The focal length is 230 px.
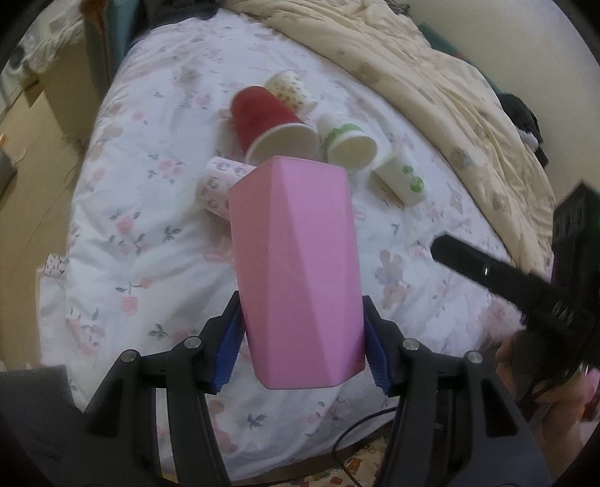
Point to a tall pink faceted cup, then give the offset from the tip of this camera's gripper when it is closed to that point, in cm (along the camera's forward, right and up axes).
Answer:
(296,269), offset (-4.8, -0.2, 2.4)

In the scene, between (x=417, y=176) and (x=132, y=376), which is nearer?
(x=132, y=376)

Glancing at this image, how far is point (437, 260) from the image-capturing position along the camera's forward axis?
126 mm

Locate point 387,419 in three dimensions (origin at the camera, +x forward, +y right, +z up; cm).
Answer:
(21.0, 10.8, -22.4)

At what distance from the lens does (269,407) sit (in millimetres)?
173

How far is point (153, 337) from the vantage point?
0.158 m

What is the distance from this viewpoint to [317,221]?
0.089 meters

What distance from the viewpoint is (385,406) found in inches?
8.28

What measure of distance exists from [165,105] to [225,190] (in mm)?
217

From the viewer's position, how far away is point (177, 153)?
245 millimetres

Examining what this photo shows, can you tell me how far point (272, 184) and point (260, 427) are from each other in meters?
0.211

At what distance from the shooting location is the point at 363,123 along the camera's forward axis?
0.401 metres

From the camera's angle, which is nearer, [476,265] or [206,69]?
[476,265]

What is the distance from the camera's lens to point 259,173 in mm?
94

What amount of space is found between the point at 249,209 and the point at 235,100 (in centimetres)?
24.1

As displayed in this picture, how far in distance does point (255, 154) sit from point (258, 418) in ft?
0.853

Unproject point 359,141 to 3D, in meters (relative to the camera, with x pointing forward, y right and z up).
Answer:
(0.274, 0.075, 0.129)

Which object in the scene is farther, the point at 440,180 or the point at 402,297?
the point at 440,180
